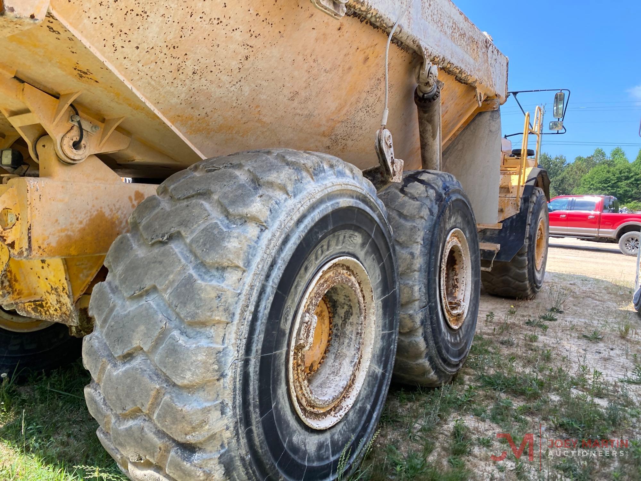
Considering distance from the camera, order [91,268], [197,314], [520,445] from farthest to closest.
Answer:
[520,445] → [91,268] → [197,314]

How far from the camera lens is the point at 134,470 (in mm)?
1495

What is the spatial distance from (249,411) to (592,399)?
2.43 m

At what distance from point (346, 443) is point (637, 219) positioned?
16.9 metres

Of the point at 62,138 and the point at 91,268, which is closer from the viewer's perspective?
the point at 62,138

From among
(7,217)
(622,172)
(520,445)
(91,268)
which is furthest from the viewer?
(622,172)

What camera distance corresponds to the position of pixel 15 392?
2752 mm

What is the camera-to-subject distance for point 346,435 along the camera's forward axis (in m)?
2.08

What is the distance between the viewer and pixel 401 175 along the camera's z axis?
282 cm

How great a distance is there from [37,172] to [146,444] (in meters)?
1.66

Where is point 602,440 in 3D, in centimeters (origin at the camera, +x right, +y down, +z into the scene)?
(149, 105, 249)

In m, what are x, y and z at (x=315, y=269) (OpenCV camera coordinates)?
(-0.02, 0.11, 1.83)

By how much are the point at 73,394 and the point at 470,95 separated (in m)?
3.64

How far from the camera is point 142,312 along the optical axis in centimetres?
147

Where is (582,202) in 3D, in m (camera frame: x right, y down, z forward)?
(9.23, -1.34, 16.66)

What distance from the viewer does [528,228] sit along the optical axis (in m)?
5.61

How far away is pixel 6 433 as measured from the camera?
2.30 m

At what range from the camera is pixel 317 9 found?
196cm

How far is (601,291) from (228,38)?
721cm

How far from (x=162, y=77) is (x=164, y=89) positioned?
0.06 m

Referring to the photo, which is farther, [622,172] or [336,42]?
[622,172]

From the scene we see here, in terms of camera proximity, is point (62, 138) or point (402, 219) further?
point (402, 219)

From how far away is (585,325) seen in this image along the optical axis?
5027 millimetres
